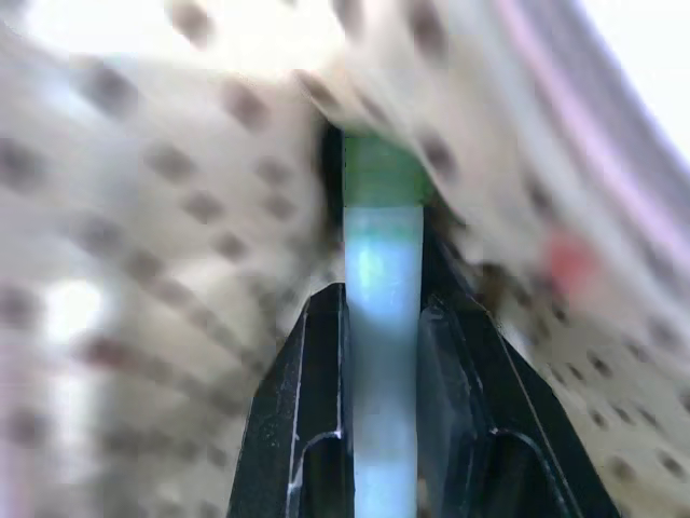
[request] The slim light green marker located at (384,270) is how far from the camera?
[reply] Roughly 0.081 m
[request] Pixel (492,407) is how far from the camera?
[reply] Roughly 0.060 m
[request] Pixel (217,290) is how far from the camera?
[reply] Roughly 0.085 m
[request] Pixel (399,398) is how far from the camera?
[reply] Roughly 0.087 m
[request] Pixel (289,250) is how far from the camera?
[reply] Roughly 0.092 m
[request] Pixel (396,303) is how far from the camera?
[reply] Roughly 0.083 m
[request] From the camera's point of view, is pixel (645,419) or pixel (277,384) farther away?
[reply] Pixel (645,419)
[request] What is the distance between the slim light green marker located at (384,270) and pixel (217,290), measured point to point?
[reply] Roughly 0.034 m
